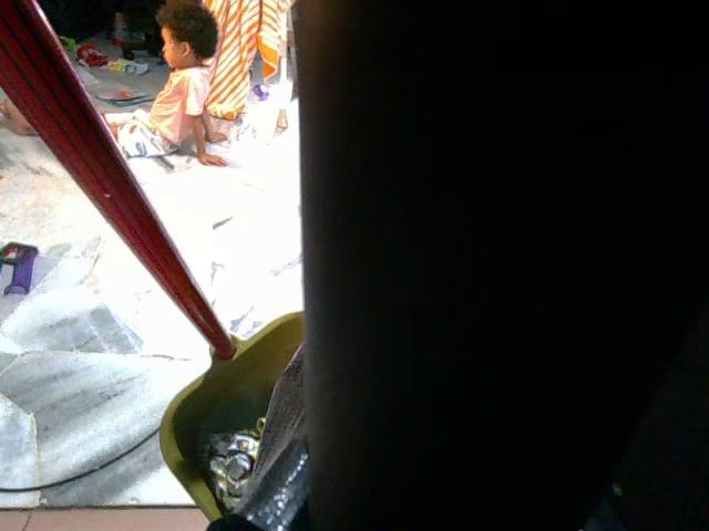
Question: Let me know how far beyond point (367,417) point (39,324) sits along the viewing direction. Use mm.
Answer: About 914 mm.

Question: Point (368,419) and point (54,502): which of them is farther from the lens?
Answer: Point (54,502).

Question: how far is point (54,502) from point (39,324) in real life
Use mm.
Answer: About 407 mm.

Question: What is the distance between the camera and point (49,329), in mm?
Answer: About 977 mm.

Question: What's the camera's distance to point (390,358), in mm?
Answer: About 61 mm.

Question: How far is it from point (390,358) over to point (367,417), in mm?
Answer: About 12 mm.

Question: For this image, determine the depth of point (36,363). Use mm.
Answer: About 912 mm.

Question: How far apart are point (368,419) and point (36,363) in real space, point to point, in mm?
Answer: About 1083 mm.

